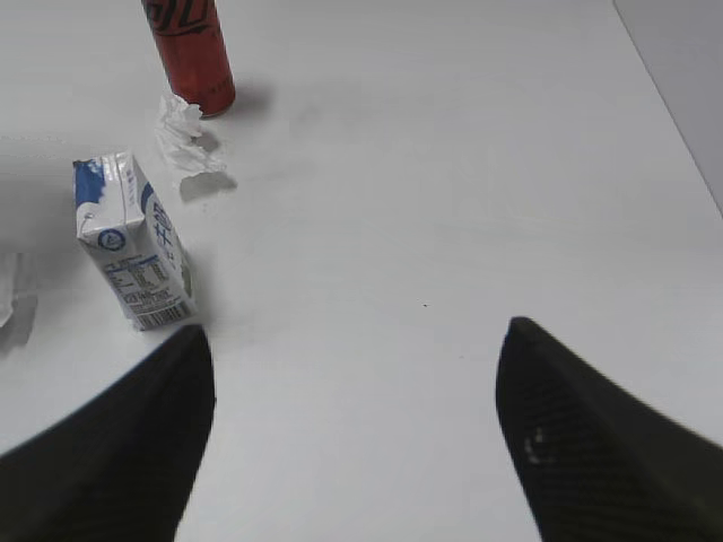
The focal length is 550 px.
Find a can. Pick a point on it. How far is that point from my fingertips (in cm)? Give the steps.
Where the fingertips would meet: pixel (358, 367), depth ≈ 12.1 cm
Can: pixel (184, 25), depth ≈ 43.9 cm
Ahead = object depth - fingertip depth = 43.9 - 12.1 = 31.8 cm
Right of the fingertips ≈ -14.0 cm
Down from the fingertips ≈ -20.3 cm
Total distance = √(ahead² + right² + down²) = √(31.8² + (-14.0)² + (-20.3)²) = 40.2 cm
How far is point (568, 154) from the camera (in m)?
0.46
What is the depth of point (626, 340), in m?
0.35
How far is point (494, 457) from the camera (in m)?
0.31
